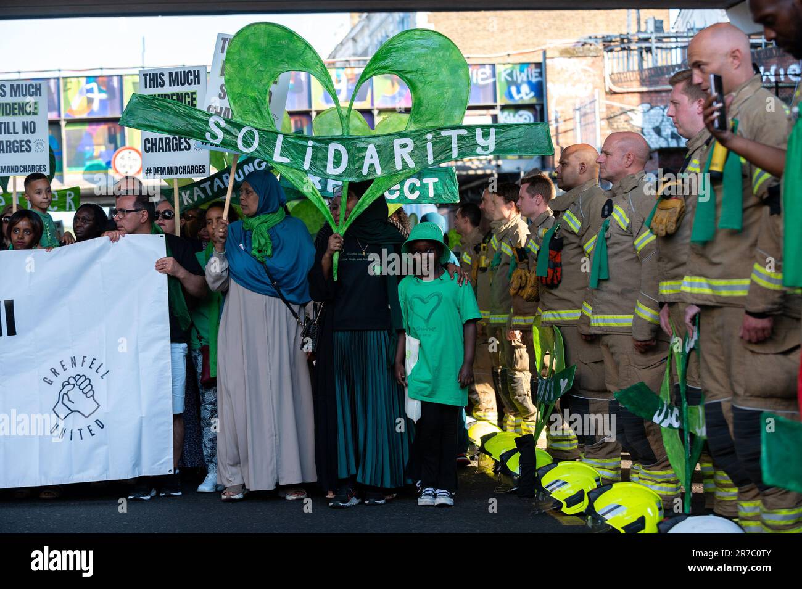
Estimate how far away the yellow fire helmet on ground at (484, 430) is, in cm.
978.9
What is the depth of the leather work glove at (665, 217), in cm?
576.6
